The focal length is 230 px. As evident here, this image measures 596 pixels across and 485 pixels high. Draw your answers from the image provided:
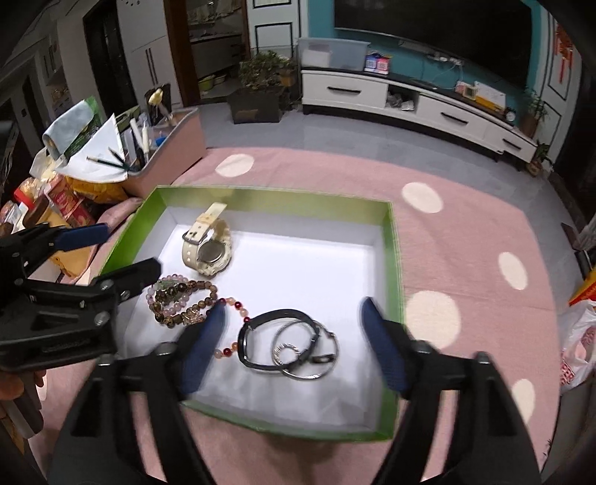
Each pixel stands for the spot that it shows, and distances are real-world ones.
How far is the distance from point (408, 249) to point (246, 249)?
0.658ft

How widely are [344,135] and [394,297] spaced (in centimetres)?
142.6

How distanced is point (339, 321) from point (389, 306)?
6.0 centimetres

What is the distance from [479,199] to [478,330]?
0.259 m

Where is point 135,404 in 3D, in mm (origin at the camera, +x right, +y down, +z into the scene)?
(-169, 172, 151)

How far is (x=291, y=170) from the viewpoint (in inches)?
14.50

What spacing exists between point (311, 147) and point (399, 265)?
4.088 ft

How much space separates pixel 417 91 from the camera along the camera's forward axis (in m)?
1.166

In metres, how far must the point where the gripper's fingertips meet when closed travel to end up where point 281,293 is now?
0.107

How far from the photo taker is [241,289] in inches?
9.39

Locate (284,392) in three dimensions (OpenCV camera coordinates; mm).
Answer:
(-9, 133, 172)

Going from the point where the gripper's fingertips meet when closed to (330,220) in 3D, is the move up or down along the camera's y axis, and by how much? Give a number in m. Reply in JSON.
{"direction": "up", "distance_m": 0.060}

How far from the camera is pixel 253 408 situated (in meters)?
0.162

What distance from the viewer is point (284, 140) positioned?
4.391 ft

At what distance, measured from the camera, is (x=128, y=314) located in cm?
20.8

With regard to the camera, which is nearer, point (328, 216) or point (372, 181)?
point (328, 216)

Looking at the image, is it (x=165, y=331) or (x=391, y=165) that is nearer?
(x=165, y=331)

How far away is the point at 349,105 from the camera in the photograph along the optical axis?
1.399m

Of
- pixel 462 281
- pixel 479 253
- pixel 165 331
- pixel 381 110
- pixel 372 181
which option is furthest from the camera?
pixel 381 110

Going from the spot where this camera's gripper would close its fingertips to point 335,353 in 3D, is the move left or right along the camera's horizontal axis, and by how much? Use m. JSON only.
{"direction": "right", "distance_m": 0.036}

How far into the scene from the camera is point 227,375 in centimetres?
18.1

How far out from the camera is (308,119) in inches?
59.90

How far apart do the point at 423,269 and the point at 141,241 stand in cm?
34.1

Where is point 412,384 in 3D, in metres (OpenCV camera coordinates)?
(0.041, 0.049, 0.060)

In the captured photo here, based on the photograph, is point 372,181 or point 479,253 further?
point 372,181

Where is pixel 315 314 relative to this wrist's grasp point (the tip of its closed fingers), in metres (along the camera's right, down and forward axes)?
(0.019, 0.035, 0.090)

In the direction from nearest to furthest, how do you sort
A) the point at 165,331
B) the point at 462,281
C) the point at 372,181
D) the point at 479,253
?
the point at 165,331 < the point at 462,281 < the point at 479,253 < the point at 372,181
